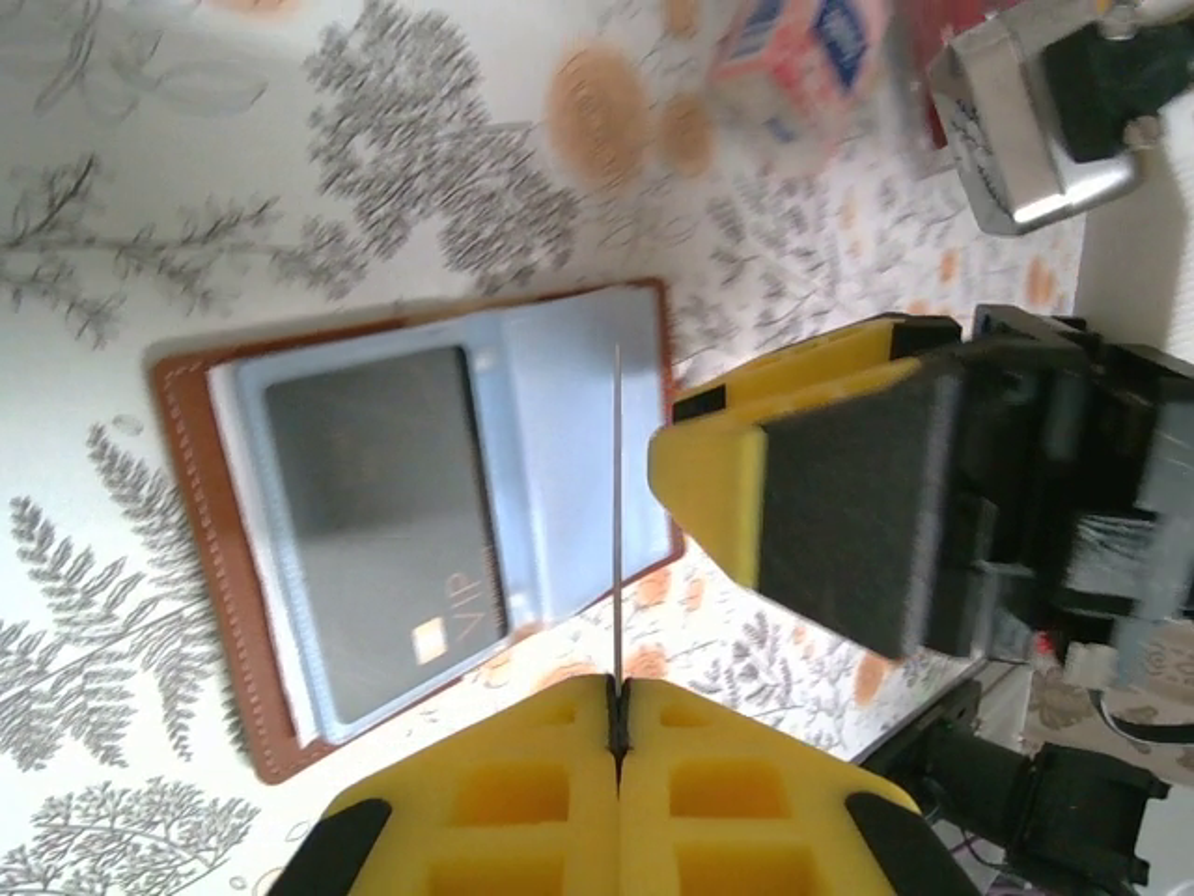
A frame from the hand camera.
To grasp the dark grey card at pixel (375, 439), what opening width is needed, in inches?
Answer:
2.0 inches.
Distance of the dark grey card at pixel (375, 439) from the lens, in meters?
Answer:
0.173 meters.
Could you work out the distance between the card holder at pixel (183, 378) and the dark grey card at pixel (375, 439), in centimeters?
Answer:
4.3 centimeters.
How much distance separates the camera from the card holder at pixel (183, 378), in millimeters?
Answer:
146 millimeters.
